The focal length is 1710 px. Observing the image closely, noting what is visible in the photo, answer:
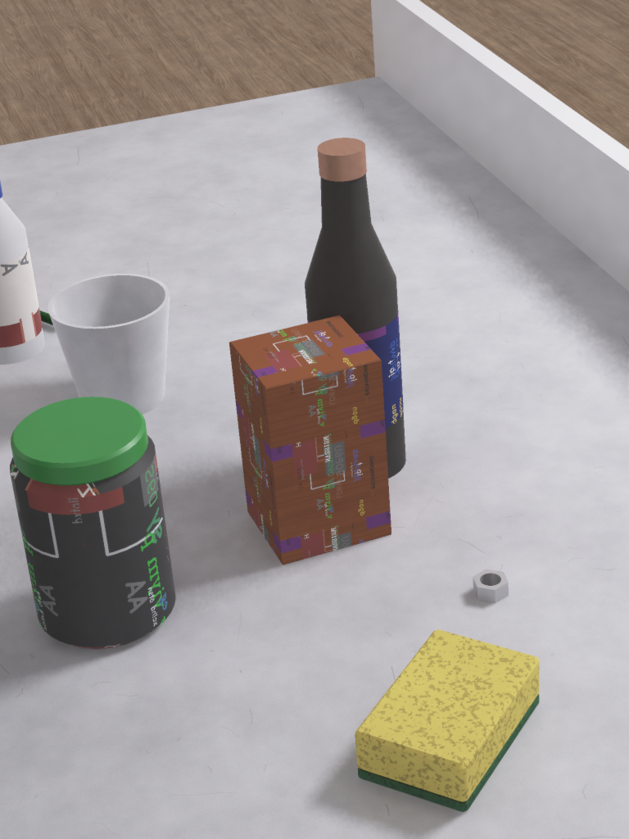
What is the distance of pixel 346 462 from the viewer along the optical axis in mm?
1064

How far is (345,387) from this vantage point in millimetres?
1038

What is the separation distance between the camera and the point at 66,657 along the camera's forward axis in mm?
1018

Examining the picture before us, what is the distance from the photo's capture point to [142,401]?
1255mm

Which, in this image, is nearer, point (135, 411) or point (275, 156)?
point (135, 411)

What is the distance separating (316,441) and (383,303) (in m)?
0.11

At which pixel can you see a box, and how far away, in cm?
(312, 437), 104.7 cm

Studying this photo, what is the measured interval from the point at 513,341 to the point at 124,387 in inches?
11.94

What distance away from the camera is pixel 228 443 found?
121.7 centimetres

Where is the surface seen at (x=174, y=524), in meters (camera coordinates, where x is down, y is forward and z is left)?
(0.070, 1.133, 0.092)

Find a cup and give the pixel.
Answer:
(118, 348)

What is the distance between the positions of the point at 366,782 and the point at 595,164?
653 mm

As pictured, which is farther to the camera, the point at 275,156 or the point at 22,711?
the point at 275,156

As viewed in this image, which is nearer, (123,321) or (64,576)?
(64,576)

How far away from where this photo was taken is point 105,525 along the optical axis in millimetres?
974

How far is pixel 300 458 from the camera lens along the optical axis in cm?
105.0

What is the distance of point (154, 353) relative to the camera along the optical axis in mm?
1239

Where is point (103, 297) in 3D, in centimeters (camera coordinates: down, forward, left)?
(-9.1, 128.4, 15.8)

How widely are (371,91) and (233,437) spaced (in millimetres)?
708
